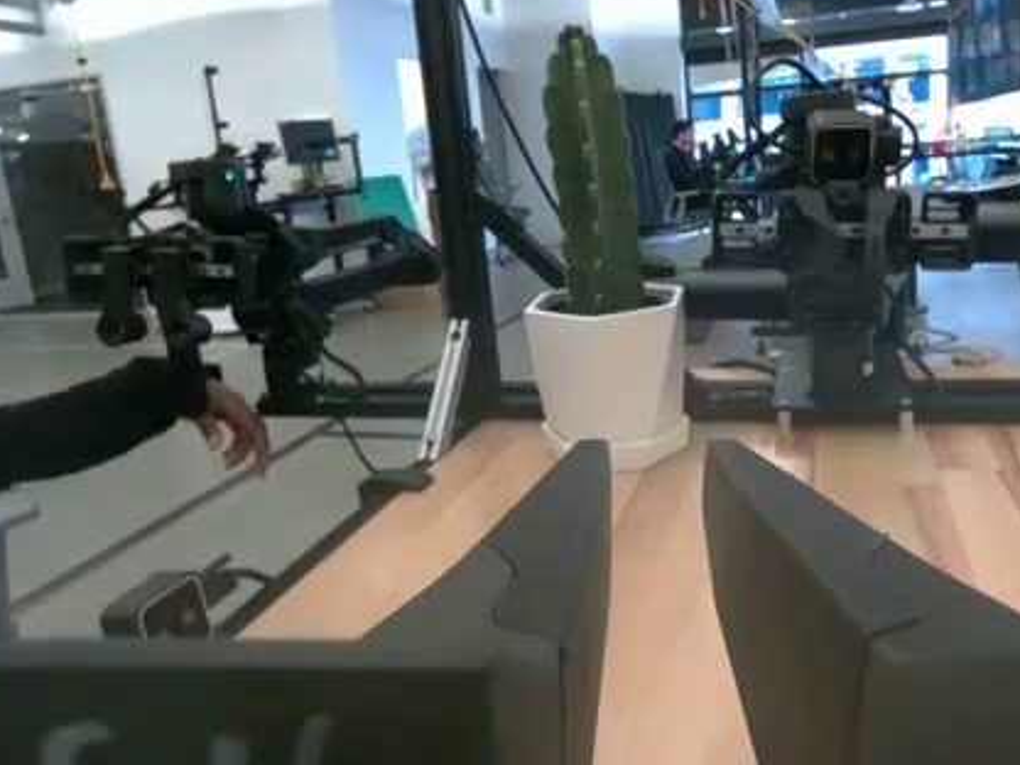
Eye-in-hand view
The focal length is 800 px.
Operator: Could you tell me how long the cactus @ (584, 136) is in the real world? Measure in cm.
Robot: 22.8 cm.
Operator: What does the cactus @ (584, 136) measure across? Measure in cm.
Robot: 6.1 cm.
